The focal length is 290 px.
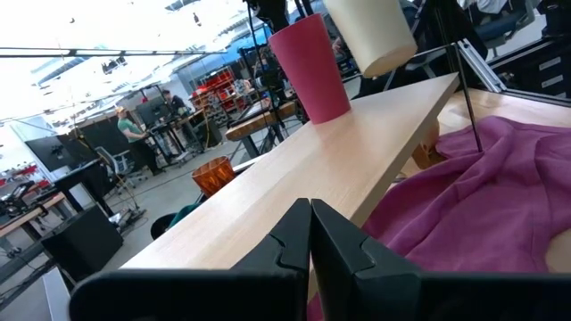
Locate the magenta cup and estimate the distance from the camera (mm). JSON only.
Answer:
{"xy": [311, 66], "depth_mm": 375}

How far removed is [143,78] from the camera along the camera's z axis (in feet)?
15.771

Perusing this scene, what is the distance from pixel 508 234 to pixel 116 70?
537.3cm

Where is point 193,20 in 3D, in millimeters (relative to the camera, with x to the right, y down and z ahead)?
(-1564, -2375, 4768)

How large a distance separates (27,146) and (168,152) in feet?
7.224

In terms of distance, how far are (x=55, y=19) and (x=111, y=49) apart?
0.703 m

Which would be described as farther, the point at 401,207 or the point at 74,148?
the point at 74,148

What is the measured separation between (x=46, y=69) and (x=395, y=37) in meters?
5.185

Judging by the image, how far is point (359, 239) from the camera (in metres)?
0.072

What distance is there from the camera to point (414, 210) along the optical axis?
36.2 cm

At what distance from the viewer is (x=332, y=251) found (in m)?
0.073

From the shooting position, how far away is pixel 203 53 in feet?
16.287

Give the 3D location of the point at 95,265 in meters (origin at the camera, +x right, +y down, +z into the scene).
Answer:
(-1.978, 1.057, 2.956)

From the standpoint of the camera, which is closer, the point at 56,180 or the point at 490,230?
the point at 490,230

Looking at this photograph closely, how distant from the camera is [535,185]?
315 mm

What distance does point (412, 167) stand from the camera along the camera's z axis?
472 mm

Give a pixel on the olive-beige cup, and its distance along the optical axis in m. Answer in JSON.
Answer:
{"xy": [370, 32], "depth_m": 0.299}

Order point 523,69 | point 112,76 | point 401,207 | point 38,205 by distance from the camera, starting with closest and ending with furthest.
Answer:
point 401,207, point 523,69, point 38,205, point 112,76

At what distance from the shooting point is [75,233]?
2885 mm
